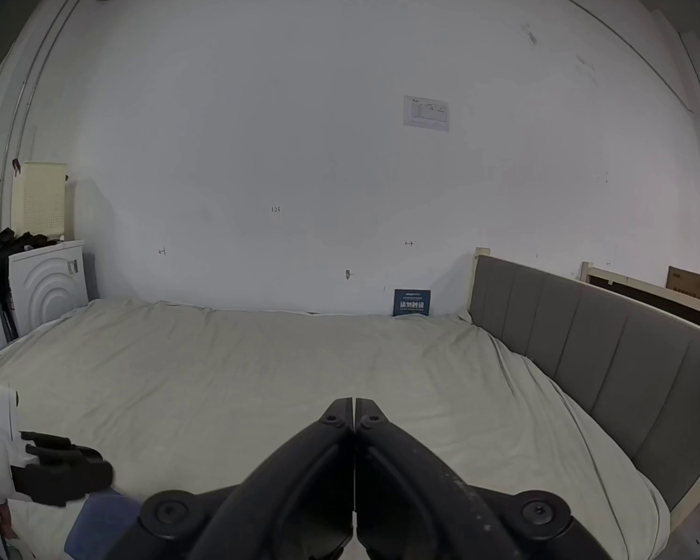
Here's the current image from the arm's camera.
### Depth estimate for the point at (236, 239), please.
Somewhere near 116.8 cm.

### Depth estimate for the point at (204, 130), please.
Somewhere near 105.5 cm.

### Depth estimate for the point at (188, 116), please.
Somewhere near 103.3 cm.

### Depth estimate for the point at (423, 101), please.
Somewhere near 105.5 cm.

